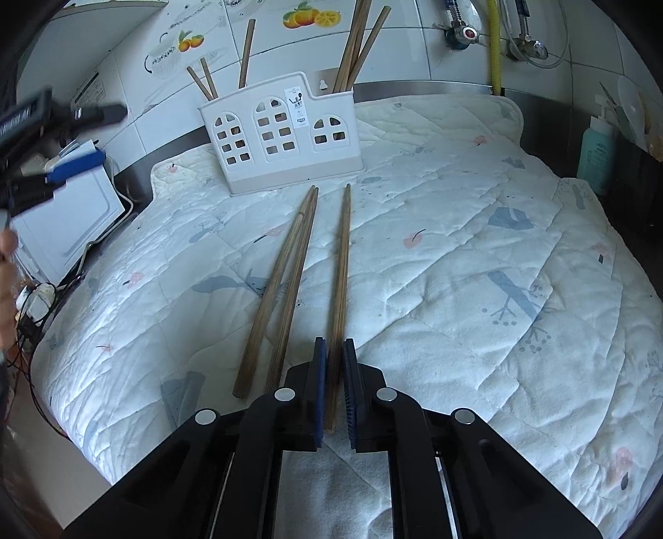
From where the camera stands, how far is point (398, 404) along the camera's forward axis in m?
0.07

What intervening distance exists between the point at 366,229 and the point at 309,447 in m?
0.17

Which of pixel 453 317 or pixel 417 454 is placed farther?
pixel 453 317

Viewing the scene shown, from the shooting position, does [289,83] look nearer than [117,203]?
Yes

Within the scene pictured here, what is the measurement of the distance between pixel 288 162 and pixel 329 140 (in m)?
0.06

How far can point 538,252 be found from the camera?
144 millimetres

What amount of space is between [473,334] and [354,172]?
251 mm

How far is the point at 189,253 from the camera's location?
0.785 feet

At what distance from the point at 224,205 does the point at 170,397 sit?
0.862 feet

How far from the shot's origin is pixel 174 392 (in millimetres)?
125

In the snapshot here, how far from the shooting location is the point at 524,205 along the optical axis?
187 millimetres

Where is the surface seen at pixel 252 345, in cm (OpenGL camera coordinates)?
(-4.5, -3.7, -13.9)

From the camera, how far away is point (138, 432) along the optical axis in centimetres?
10.4

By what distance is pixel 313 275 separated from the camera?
17.5 centimetres

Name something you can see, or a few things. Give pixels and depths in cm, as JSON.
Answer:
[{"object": "single chopstick", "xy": [341, 265], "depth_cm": 17.2}]

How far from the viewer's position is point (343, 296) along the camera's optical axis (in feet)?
0.50

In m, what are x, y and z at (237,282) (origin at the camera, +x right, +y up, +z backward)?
(-0.072, -0.001, -0.187)

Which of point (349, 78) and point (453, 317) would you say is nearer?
point (453, 317)
